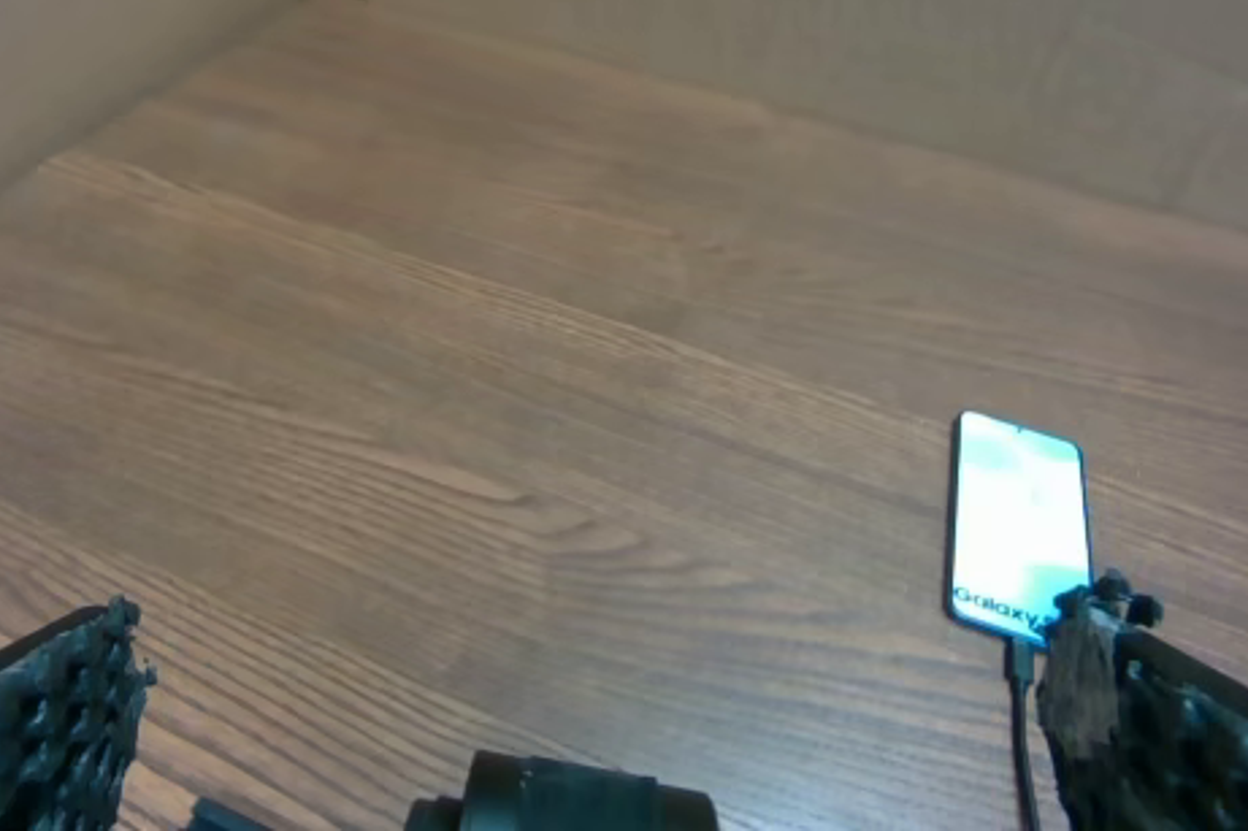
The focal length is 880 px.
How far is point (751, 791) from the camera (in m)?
0.386
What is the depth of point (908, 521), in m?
0.504
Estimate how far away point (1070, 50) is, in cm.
74.5
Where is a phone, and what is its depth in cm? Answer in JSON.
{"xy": [1019, 504], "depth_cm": 51.3}
